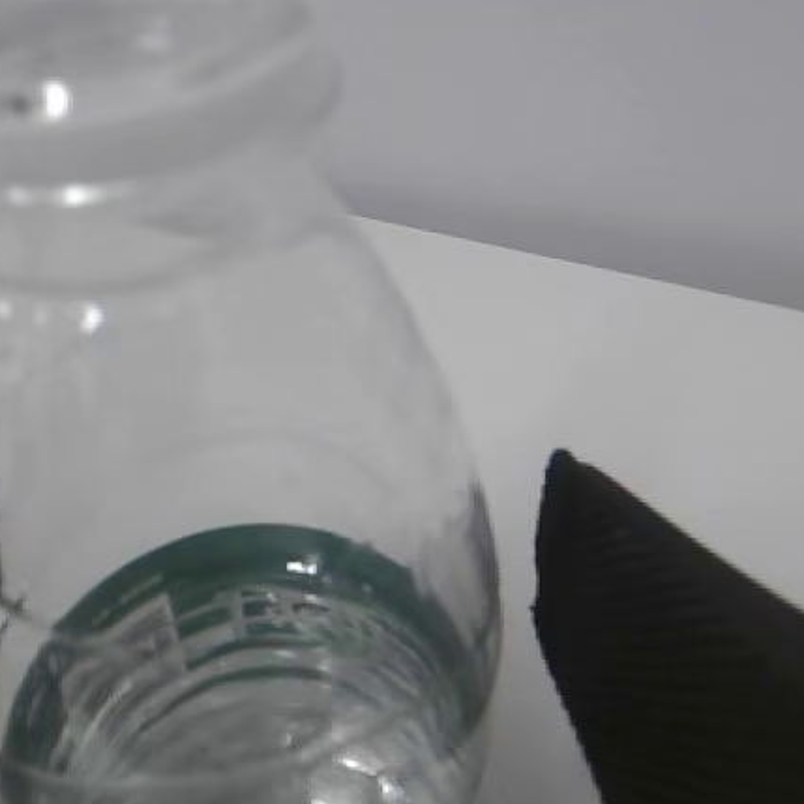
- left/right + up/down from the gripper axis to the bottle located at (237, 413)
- left by 0.007m, then down by 0.074m
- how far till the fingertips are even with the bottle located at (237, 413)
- 0.156m
